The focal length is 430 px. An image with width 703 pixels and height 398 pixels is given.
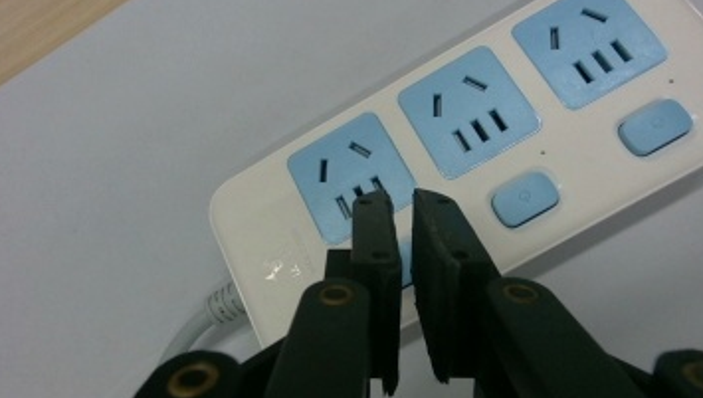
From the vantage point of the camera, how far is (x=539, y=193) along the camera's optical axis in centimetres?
12.2

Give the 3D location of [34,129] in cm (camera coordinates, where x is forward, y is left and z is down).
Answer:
(21.3, 15.5, -3.4)

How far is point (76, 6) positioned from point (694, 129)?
313mm

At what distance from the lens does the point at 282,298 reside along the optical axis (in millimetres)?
135

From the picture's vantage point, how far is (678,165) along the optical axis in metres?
0.117

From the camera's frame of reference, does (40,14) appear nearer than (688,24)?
No

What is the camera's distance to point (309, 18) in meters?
0.191

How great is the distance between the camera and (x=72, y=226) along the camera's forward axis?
195 mm

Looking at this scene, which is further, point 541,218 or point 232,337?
point 232,337

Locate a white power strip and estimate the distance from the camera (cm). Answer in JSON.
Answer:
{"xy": [581, 171], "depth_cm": 12.2}

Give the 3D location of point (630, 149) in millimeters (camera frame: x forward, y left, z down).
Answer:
(120, -80, -14)

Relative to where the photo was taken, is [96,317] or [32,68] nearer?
[96,317]

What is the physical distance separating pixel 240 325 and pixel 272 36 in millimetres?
125

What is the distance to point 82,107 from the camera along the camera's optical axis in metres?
0.209

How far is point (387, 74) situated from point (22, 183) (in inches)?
7.07

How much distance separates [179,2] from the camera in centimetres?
21.1

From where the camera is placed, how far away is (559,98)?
127mm

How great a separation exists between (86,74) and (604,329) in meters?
0.250
